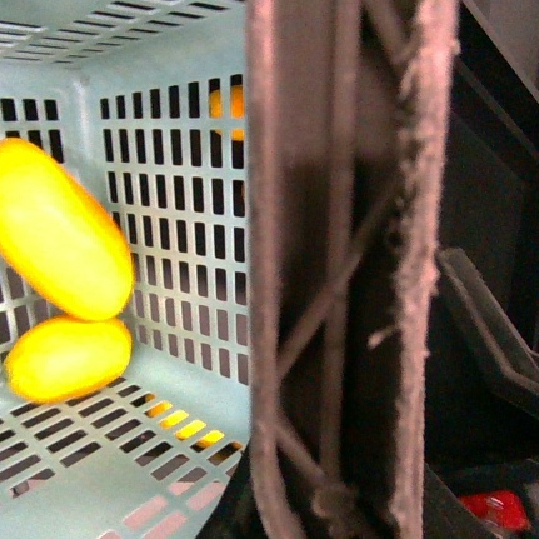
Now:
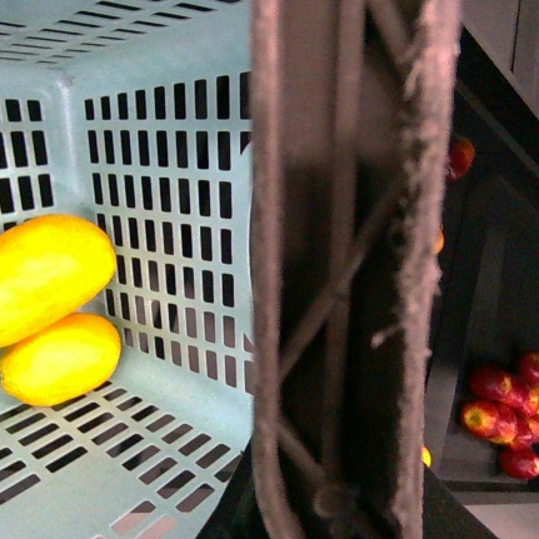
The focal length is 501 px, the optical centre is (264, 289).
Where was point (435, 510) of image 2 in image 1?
on the gripper
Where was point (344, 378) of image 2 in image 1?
on the gripper
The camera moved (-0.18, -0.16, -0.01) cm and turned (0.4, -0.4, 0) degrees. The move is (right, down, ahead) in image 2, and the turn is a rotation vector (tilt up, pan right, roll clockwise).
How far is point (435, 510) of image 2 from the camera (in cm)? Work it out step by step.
Match in image 1: it moves with the camera, so can't triangulate
Depth: about 6.3 cm
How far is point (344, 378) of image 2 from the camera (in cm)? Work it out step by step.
Match in image 1: it moves with the camera, so can't triangulate
Depth: about 5.3 cm
